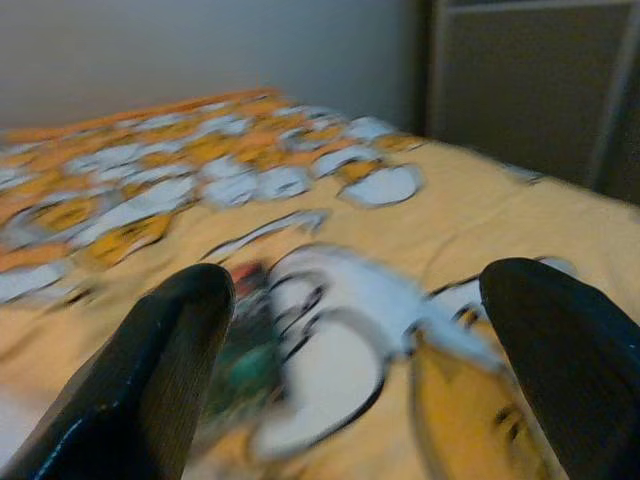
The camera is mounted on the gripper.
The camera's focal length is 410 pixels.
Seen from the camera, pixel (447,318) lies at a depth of 32.2 cm.
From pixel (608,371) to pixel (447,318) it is 26.8 cm.
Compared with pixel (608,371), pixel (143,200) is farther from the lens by 60.6 cm.
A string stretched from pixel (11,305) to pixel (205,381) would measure 41.9 cm.
